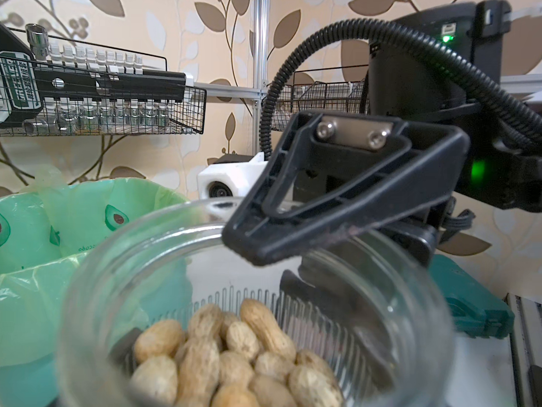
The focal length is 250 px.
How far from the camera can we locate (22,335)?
15.3 centimetres

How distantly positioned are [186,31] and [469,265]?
882 millimetres

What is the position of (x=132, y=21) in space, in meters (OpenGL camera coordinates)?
(-0.303, 0.372, -0.505)

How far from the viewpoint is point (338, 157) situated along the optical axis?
110 mm

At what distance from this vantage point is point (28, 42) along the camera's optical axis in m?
0.277

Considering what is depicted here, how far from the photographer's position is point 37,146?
0.423m

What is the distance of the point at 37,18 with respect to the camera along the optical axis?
1.265 feet

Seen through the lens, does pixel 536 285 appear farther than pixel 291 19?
No

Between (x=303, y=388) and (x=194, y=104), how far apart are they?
0.517 meters

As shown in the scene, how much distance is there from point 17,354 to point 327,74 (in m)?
0.786

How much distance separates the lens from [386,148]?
0.099m

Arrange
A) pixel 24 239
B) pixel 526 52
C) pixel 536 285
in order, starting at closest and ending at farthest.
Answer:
pixel 24 239, pixel 526 52, pixel 536 285

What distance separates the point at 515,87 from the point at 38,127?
79.9cm

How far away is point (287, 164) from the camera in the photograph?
10.3 cm

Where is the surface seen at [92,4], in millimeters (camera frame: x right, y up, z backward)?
(-350, 362, -443)

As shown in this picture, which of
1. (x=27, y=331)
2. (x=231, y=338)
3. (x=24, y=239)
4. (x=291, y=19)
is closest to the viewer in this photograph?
(x=231, y=338)

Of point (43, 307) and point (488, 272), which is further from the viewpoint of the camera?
point (488, 272)

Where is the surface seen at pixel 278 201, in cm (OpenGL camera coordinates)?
(0.2, 0.1, -9.1)

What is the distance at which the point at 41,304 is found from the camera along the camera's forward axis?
0.157 metres

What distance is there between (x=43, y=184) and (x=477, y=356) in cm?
68.9

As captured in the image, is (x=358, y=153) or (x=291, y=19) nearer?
(x=358, y=153)

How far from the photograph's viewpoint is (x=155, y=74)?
405mm

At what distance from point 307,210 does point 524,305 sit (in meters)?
0.732
